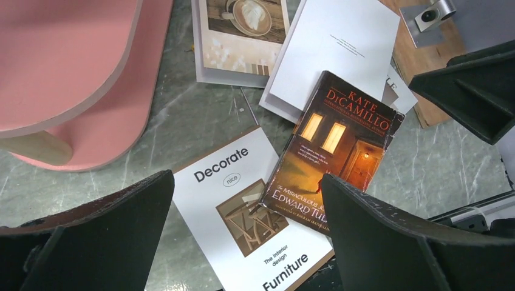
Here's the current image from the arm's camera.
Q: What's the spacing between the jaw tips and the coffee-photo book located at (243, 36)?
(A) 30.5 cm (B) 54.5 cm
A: A
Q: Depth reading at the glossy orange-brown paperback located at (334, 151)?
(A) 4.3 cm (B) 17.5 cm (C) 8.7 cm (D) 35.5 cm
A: D
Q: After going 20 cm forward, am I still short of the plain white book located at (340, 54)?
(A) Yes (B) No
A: A
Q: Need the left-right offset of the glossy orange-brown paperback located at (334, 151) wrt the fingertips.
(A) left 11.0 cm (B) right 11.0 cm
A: B
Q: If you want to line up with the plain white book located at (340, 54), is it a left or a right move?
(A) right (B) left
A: A
